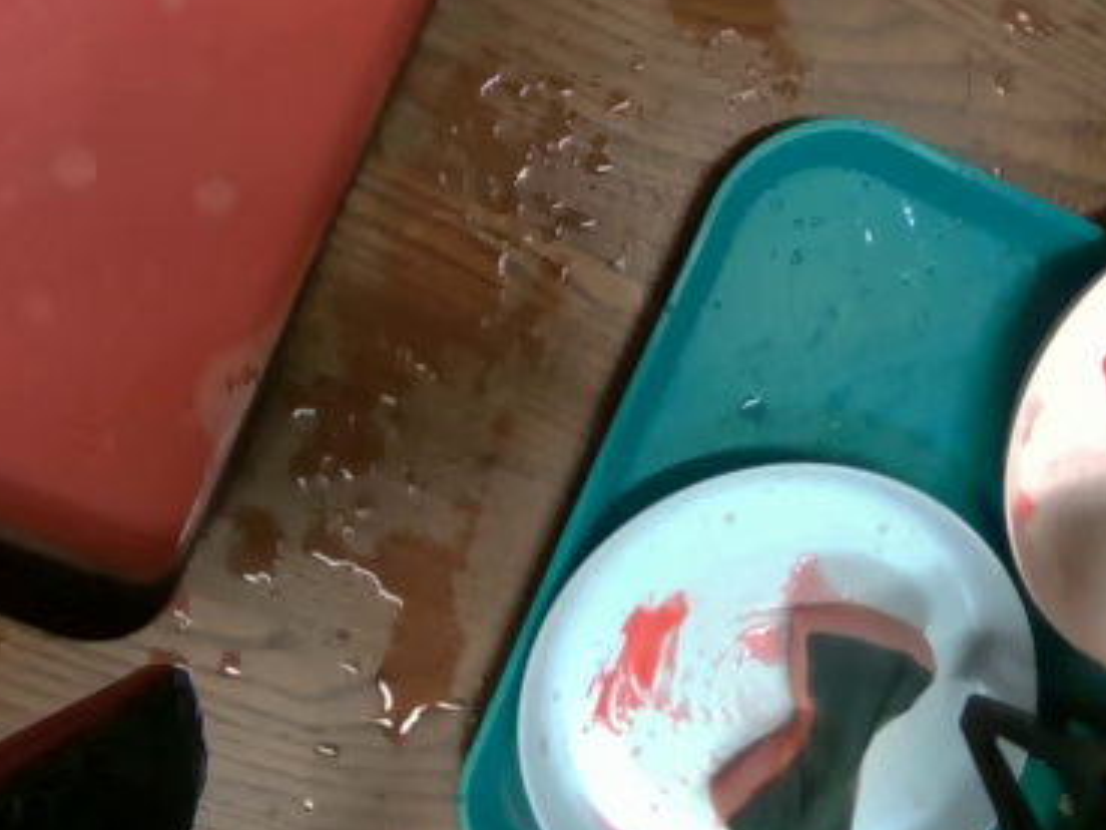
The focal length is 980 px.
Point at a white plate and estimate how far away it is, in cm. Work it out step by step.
Pixel: (776, 533)
Endpoints: (524, 688), (1032, 688)
Size in pixels = 1032 - 524 = 508 px
True size ≈ 19.0 cm
Depth = focal length * true size / size in pixels = 980 * 19.0 / 508 = 36.7 cm
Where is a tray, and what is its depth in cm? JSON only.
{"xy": [885, 278], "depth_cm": 34.0}
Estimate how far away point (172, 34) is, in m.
0.29
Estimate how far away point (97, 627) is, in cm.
32.2
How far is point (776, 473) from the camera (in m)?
0.34
